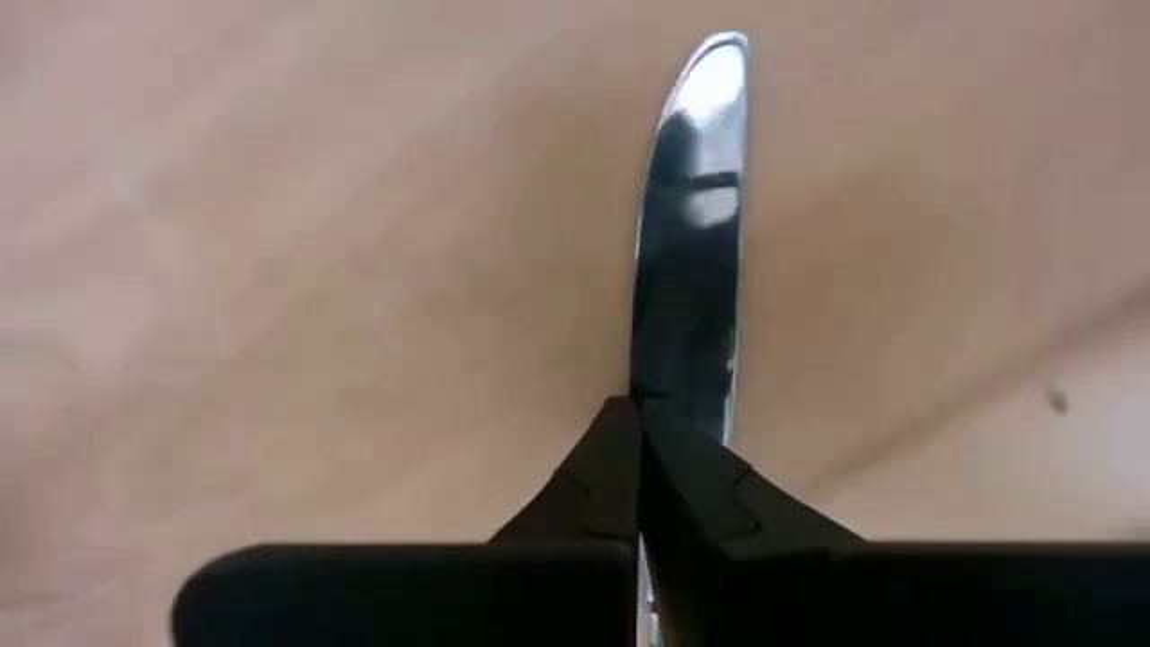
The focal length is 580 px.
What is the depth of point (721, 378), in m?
0.103
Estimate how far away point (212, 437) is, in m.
0.107
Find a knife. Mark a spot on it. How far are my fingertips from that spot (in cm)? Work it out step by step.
Where the fingertips would meet: at (633, 431), depth ≈ 11.0 cm
Knife: at (685, 308), depth ≈ 10.0 cm
Forward = object depth − fingertip depth = 10.0 − 11.0 = -1.0 cm
Right of the fingertips ≈ 0.8 cm
Down from the fingertips ≈ -2.3 cm
Total distance = √(forward² + right² + down²) = √((-1.0)² + 0.8² + (-2.3)²) = 2.6 cm
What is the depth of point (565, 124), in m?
0.092
